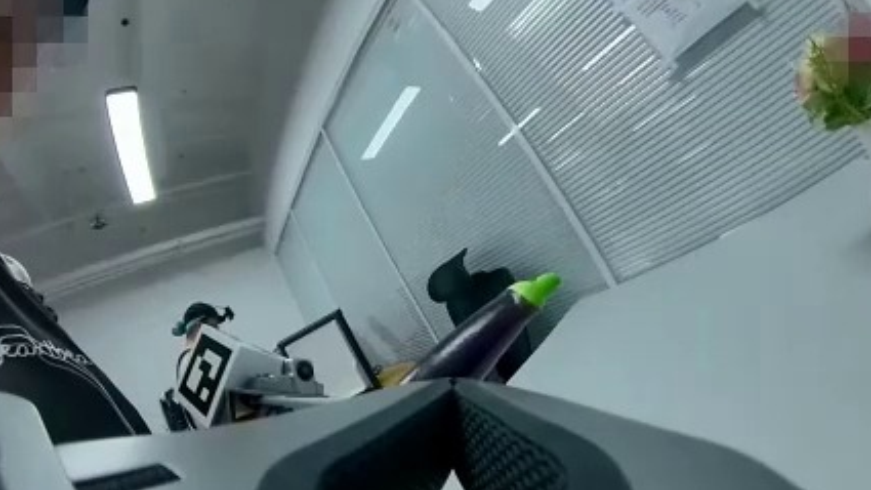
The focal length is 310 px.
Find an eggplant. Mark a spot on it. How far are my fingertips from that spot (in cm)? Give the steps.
Where the fingertips would meet: pixel (443, 381), depth ≈ 10.7 cm
Eggplant: pixel (478, 335), depth ≈ 18.3 cm
Ahead = object depth − fingertip depth = 18.3 − 10.7 = 7.6 cm
Right of the fingertips ≈ 1.7 cm
Down from the fingertips ≈ 0.8 cm
Distance = √(ahead² + right² + down²) = √(7.6² + 1.7² + 0.8²) = 7.8 cm
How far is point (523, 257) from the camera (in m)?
1.299
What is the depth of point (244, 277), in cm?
341.6
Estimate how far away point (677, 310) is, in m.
0.595
